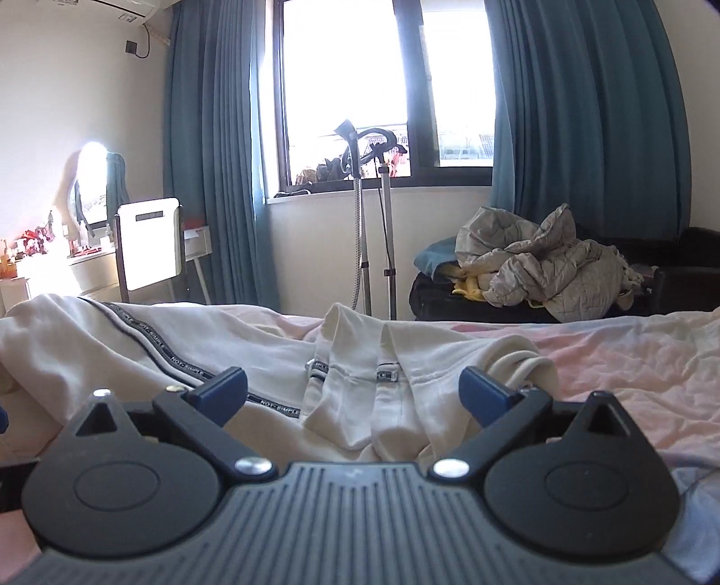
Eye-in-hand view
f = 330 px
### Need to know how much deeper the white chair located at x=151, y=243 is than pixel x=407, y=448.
Approximately 37.1 in

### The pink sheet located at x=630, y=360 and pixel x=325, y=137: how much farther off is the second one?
Approximately 56.0 in

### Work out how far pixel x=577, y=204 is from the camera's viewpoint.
Approximately 50.6 in

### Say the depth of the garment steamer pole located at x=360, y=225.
Approximately 53.6 in

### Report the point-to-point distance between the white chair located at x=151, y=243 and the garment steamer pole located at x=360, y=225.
Approximately 34.2 in

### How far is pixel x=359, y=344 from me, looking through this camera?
Approximately 15.5 in

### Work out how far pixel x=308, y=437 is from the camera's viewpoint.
Approximately 9.2 in

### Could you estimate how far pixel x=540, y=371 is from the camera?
Approximately 9.2 in

